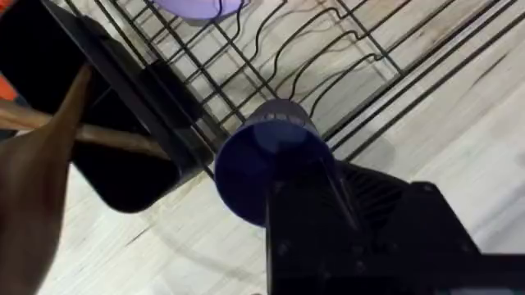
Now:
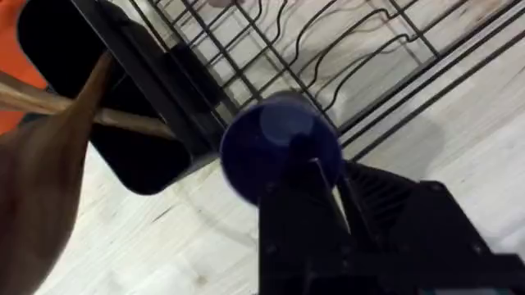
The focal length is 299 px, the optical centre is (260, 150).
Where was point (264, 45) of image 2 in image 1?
[242, 62]
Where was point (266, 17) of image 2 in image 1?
[244, 36]
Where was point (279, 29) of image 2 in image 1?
[257, 48]
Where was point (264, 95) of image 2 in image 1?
[243, 110]
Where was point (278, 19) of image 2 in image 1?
[257, 37]
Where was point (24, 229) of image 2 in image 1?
[10, 252]
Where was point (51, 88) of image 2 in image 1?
[24, 101]
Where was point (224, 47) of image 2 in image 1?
[202, 64]
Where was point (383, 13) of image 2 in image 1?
[352, 34]
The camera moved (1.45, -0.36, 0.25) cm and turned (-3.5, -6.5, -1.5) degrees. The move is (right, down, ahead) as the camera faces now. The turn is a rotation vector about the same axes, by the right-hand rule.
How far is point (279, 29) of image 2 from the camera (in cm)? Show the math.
Match in image 1: (257, 48)
Lens distortion: small
Corrected for the turn = (257, 48) rotated by (3.5, 6.5, 1.5) degrees = (294, 27)
Disparity in x = 294 - 279 = 15 px
Pixels from centre = 294 - 260 = 34 px
Depth = (focal length · move right - pixels from centre · move ahead) / disparity = (299 · 1.45 - 34 · 0.25) / 15 = (433.55 - 8.5) / 15 = 425.05 / 15 = 28.3 cm
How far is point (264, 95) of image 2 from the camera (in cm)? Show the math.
Match in image 1: (243, 110)
Lens distortion: small
Corrected for the turn = (243, 110) rotated by (3.5, 6.5, 1.5) degrees = (278, 91)
Disparity in x = 278 - 264 = 14 px
Pixels from centre = 278 - 260 = 18 px
Depth = (focal length · move right - pixels from centre · move ahead) / disparity = (299 · 1.45 - 18 · 0.25) / 14 = (433.55 - 4.5) / 14 = 429.05 / 14 = 30.6 cm
